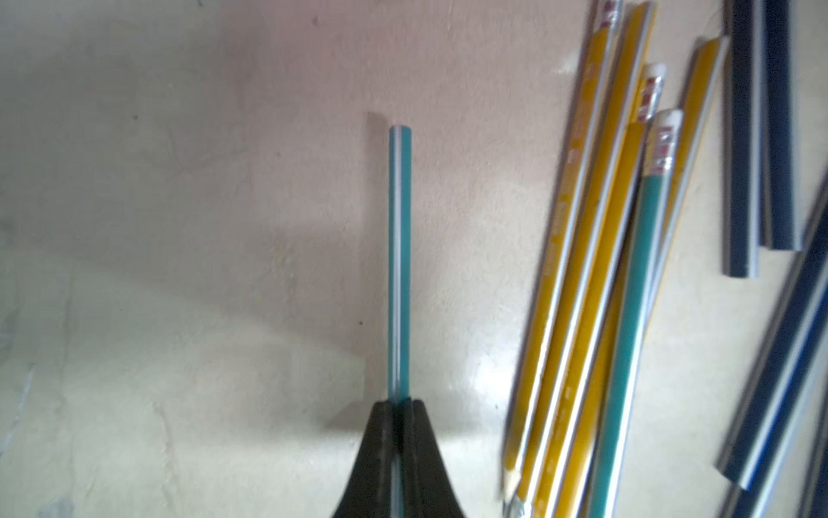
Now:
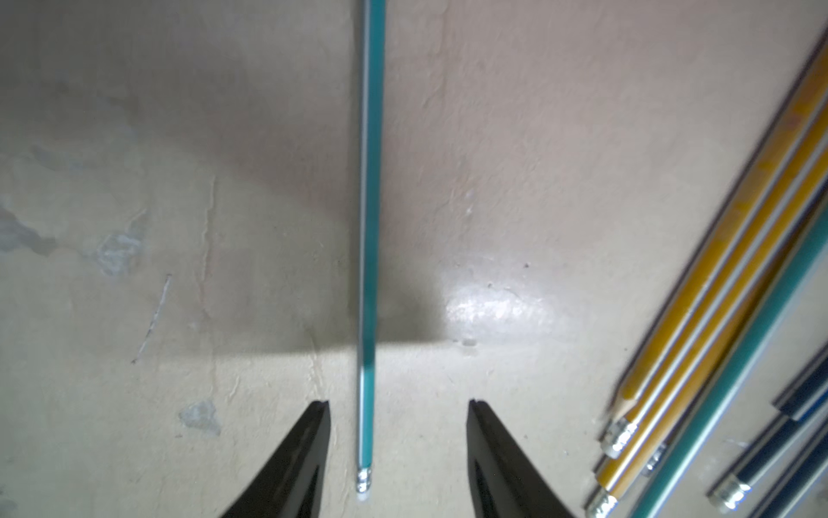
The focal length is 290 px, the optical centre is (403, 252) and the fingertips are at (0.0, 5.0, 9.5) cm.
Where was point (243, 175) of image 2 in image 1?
[94, 268]
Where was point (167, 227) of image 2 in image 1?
[32, 320]
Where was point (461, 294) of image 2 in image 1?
[301, 358]
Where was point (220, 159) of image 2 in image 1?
[75, 256]
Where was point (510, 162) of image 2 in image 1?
[320, 227]
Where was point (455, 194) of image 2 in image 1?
[276, 262]
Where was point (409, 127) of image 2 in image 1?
[225, 210]
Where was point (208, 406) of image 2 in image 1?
[67, 503]
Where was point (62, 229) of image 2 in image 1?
out of view
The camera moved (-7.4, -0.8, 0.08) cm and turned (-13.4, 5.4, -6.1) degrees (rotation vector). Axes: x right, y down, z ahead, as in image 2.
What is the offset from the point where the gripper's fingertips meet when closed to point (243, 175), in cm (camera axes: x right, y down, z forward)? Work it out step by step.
In image 1: (94, 268)
Lens distortion: small
Corrected for the turn = (94, 268) rotated by (13.4, -5.4, 6.1) degrees = (22, 158)
Disparity in x = 22 − 243 = -221 px
Pixels from centre = 22 − 403 = -381 px
Depth = (focal length × move right − pixels from centre × move ahead) / disparity = (290 × (-7.4) − (-381) × 0.08) / (-221) = (-2146 − (-30.48)) / (-221) = -2115.52 / (-221) = 9.6 cm
Right of the camera = (x − centre x) × depth / focal length = (243 − 403) × 9.6 / 290 = -5.3 cm
Down from the camera = (y − centre y) × depth / focal length = (175 − 252) × 9.6 / 290 = -2.5 cm
Offset = (right, down, depth) − fingertips = (-5.3, -2.5, 9.6) − (0.0, 5.0, 9.5) = (-5.3, -7.5, 0.1) cm
Would the fingertips close on that exact spot? no
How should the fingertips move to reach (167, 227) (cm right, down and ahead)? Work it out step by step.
In image 1: (32, 320)
Lens distortion: small
Corrected for the turn = (32, 320) rotated by (13.4, -5.4, 6.1) degrees = (-47, 210)
Disparity in x = -47 − 167 = -214 px
Pixels from centre = -47 − 403 = -450 px
Depth = (focal length × move right − pixels from centre × move ahead) / disparity = (290 × (-7.4) − (-450) × 0.08) / (-214) = (-2146 − (-36)) / (-214) = -2110 / (-214) = 9.9 cm
Right of the camera = (x − centre x) × depth / focal length = (167 − 403) × 9.9 / 290 = -8.1 cm
Down from the camera = (y − centre y) × depth / focal length = (227 − 252) × 9.9 / 290 = -0.9 cm
Offset = (right, down, depth) − fingertips = (-8.1, -0.9, 9.9) − (0.0, 5.0, 9.5) = (-8.1, -5.9, 0.4) cm
Would the fingertips close on that exact spot? no
